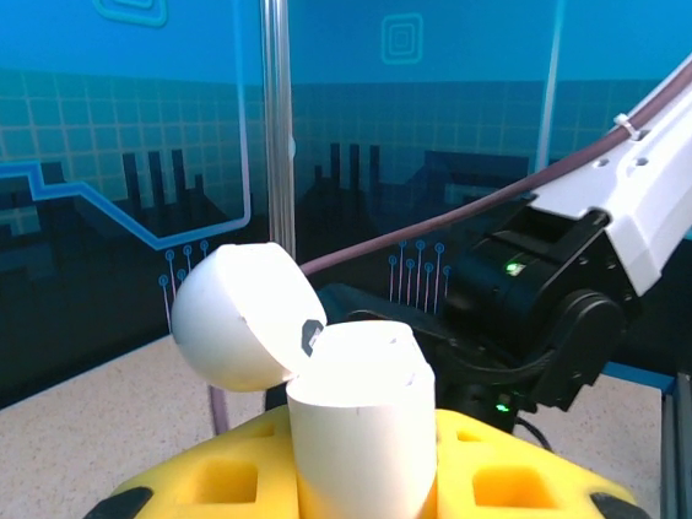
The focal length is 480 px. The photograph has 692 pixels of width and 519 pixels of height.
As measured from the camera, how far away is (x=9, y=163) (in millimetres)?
595

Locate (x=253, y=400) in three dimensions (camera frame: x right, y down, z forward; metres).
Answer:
(-0.119, 0.181, 0.616)

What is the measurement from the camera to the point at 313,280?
3.349 feet

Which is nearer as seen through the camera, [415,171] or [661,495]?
[661,495]

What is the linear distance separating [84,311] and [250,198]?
366mm

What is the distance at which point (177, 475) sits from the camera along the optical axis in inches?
2.58

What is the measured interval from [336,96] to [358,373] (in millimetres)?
868

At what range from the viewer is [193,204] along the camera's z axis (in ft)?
2.732

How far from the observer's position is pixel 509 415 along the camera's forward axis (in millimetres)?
228

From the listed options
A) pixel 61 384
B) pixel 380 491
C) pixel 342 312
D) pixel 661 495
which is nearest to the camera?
pixel 380 491

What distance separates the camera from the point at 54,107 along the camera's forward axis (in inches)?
24.66

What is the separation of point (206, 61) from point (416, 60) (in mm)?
350

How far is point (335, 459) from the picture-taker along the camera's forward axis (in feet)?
0.198

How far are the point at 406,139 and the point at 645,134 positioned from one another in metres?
0.612

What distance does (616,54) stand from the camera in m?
0.623

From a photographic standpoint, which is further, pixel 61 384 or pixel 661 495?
pixel 61 384

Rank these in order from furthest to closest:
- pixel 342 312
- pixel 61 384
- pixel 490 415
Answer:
pixel 61 384, pixel 490 415, pixel 342 312

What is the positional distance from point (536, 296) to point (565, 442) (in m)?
0.417

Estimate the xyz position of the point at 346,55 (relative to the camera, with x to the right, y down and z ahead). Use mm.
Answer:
(2, -359, 844)

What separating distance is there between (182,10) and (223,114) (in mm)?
172

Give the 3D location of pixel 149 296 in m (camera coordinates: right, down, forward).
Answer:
(-0.321, 0.060, 0.790)

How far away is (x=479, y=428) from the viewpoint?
3.04 inches

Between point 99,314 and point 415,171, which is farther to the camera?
point 415,171
